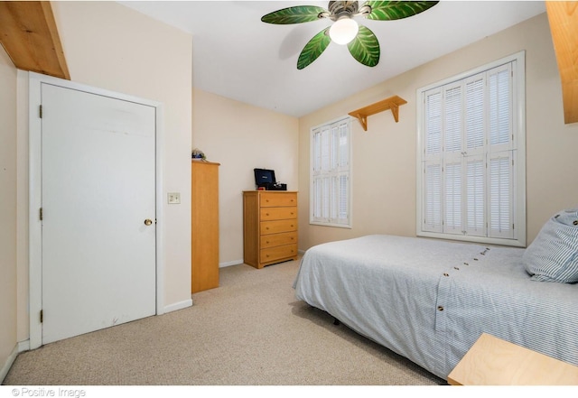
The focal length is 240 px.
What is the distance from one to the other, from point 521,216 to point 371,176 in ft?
5.36

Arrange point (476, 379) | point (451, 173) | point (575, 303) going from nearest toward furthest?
point (476, 379), point (575, 303), point (451, 173)

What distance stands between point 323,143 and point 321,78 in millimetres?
1208

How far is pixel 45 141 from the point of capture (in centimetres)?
170

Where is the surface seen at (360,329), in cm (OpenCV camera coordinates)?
(52, 95, 171)

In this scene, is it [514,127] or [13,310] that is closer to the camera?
[13,310]

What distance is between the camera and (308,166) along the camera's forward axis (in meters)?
4.48

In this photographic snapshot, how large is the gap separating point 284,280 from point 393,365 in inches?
69.4

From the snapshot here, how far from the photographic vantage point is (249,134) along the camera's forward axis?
409cm

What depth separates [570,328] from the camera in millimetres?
979

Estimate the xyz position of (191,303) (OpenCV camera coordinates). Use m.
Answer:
(-0.97, 1.05, 2.36)

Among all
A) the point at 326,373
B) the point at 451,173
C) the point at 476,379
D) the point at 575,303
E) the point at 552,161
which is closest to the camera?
the point at 476,379

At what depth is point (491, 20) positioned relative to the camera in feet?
7.05

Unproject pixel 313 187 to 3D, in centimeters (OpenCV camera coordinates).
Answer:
(46, -22, 438)

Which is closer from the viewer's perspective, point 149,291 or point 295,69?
point 149,291

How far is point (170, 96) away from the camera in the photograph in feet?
7.37

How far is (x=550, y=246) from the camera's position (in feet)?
4.23

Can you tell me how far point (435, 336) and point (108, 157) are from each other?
2630mm

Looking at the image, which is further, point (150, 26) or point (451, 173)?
point (451, 173)

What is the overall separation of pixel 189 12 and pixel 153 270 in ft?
7.61

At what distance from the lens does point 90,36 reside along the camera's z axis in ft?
6.10

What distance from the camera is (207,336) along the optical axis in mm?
1831

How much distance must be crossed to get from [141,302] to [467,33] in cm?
399
